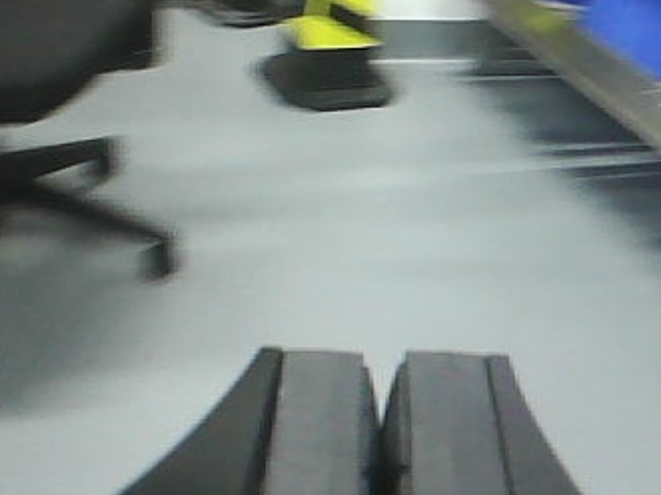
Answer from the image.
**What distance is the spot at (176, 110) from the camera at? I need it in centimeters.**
roughly 236.2 cm

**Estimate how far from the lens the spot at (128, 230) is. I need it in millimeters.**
roughly 1730 mm

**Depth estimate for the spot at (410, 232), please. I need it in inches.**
roughly 76.7 in

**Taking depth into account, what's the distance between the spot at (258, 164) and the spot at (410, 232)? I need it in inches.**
roughly 15.9 in

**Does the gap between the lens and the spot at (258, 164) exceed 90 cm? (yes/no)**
yes

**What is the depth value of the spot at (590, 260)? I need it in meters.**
roughly 1.931 m

